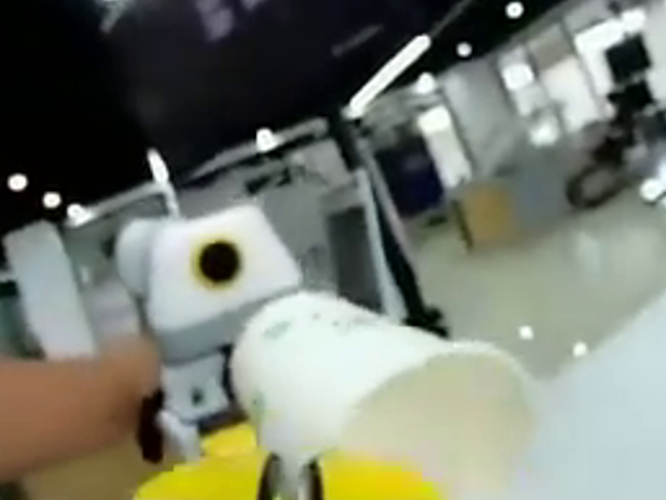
The point at (81, 231) nearer to the lens than the point at (563, 208)?
Options: Yes | No
No
Does the point at (384, 11) or the point at (537, 16) sit farther from the camera?
Options: the point at (537, 16) | the point at (384, 11)
the point at (537, 16)
what depth is the point at (405, 112) at
Options: 5.8 meters | 3.7 meters
5.8 meters
Guess how far the point at (540, 120) is from the lens.
Options: 1.2 meters | 2.5 meters | 5.3 meters
5.3 meters
